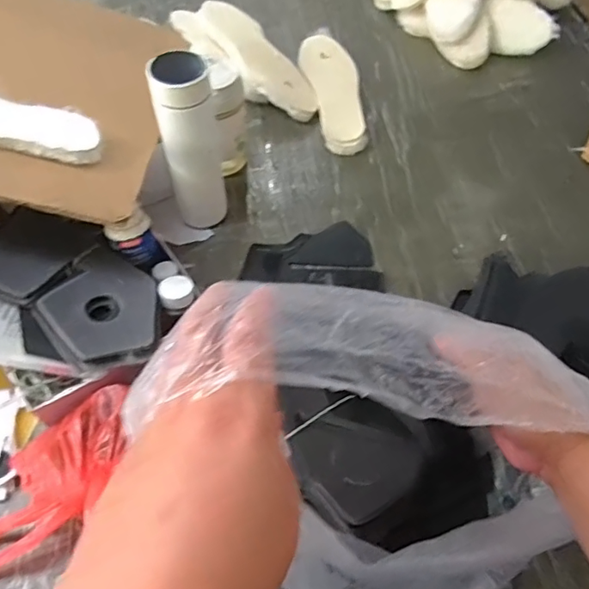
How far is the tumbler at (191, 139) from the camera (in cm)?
63.1
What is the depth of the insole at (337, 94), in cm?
85.3
